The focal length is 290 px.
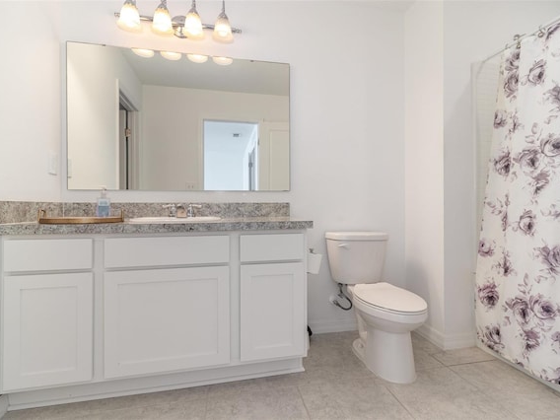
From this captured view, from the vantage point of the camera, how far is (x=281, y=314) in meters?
1.44

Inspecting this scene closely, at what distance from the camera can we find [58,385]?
1268 millimetres

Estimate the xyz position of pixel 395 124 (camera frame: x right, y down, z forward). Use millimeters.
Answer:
(867, -637, 2157)

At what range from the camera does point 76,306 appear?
4.14 ft

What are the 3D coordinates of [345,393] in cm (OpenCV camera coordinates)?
(31, 87, 138)

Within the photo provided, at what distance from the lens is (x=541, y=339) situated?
1336mm

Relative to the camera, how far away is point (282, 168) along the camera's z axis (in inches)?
78.3

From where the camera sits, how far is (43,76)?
5.21ft

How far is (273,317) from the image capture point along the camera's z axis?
143 cm

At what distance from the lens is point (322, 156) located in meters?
2.06

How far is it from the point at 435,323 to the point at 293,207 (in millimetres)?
1193

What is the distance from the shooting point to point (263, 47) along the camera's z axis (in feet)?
6.51

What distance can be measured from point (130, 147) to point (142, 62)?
532 millimetres

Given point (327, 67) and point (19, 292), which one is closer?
point (19, 292)

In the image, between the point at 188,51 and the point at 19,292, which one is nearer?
the point at 19,292

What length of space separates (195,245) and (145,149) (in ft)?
2.86

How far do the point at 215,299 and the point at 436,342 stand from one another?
56.6 inches

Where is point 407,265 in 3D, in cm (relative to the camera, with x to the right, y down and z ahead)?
(95, 41, 214)

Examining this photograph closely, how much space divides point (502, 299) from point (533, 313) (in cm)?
17

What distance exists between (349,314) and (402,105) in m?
1.59

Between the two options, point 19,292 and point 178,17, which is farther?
point 178,17
